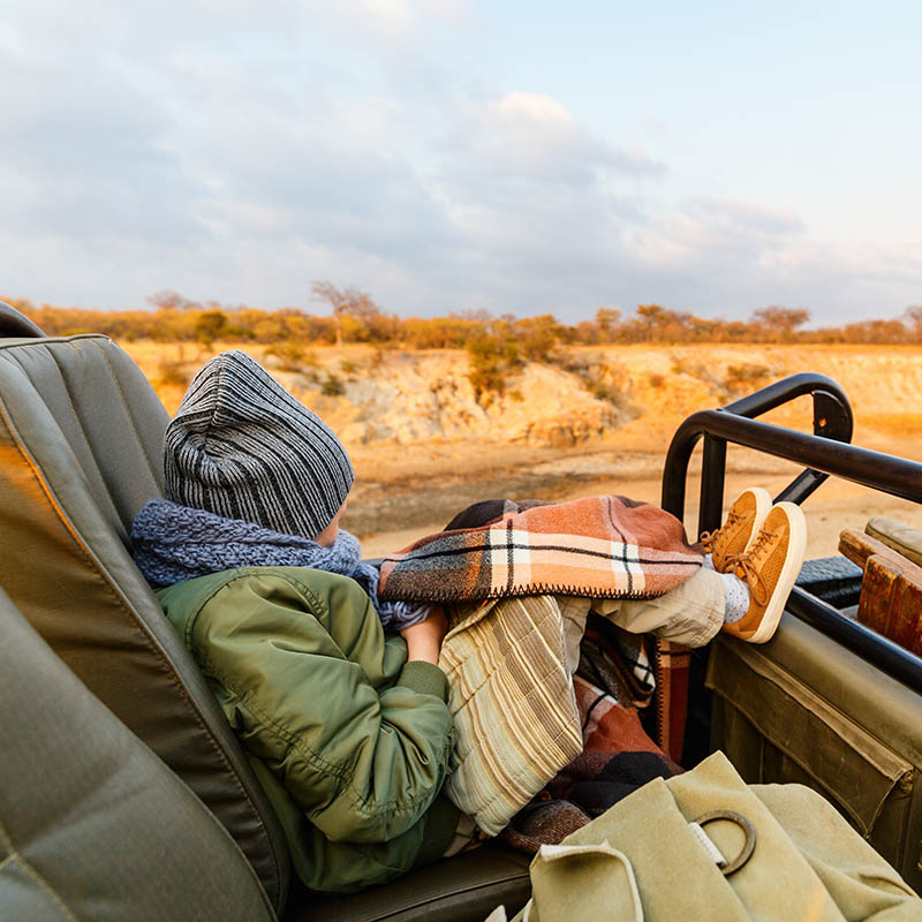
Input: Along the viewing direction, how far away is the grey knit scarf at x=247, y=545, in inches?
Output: 43.0 inches.
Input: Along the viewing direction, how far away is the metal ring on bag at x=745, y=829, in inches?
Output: 34.5 inches.
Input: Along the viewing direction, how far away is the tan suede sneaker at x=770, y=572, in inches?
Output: 49.9 inches.
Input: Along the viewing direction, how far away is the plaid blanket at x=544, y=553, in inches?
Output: 48.4 inches.
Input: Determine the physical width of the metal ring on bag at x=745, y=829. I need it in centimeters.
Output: Looks like 4.9 centimeters.
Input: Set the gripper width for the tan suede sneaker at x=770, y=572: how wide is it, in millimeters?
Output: About 87 millimeters.
